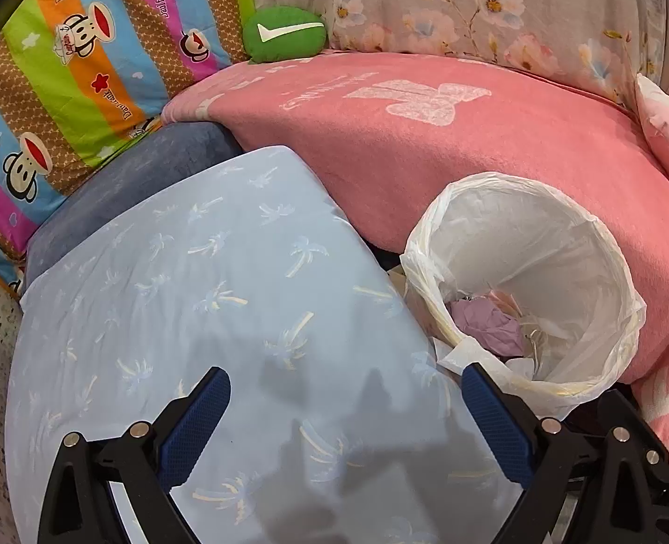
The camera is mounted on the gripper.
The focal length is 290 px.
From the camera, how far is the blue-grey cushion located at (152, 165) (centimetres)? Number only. 59.7
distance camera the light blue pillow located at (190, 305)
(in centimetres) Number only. 25.7
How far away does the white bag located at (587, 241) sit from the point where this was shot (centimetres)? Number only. 23.5
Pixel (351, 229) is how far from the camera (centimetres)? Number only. 29.9
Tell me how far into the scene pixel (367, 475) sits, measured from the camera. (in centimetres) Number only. 14.8
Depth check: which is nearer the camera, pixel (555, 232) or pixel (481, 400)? pixel (481, 400)
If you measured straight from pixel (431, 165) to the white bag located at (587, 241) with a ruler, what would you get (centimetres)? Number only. 22.5
